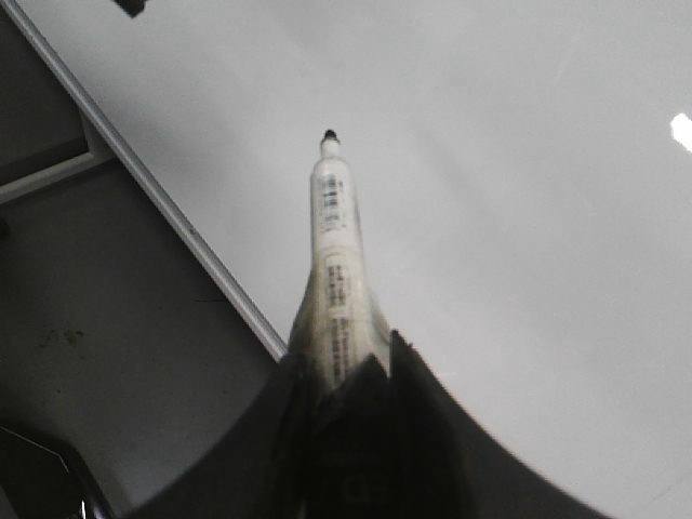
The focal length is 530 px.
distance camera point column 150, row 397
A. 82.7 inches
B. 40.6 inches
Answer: B
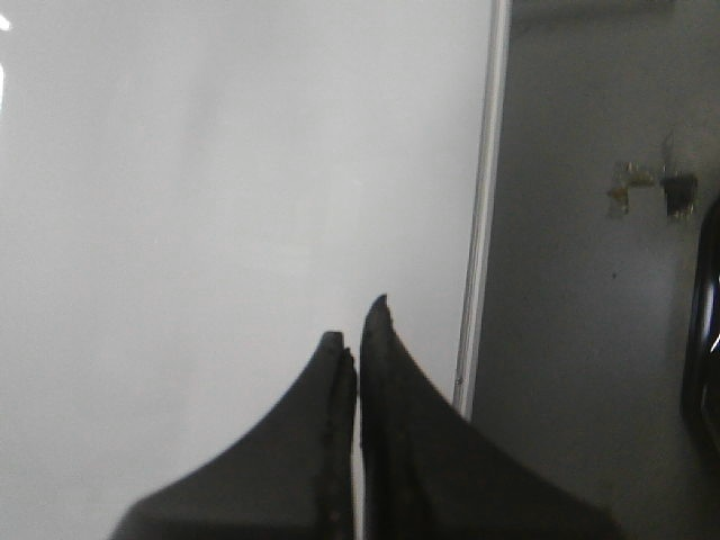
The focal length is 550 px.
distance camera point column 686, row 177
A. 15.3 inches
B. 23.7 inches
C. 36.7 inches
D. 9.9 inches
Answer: C
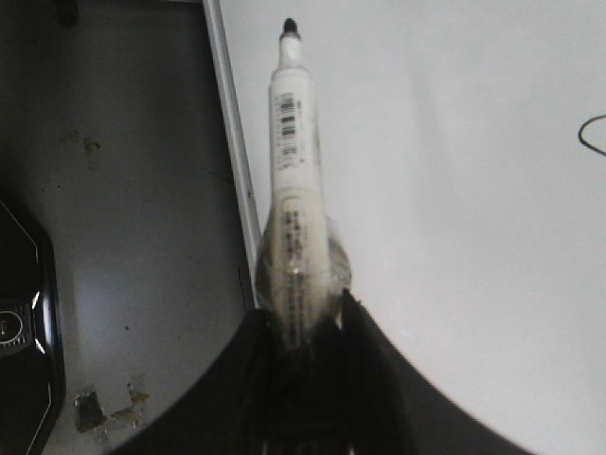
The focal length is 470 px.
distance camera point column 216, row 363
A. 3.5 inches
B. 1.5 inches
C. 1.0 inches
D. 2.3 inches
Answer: A
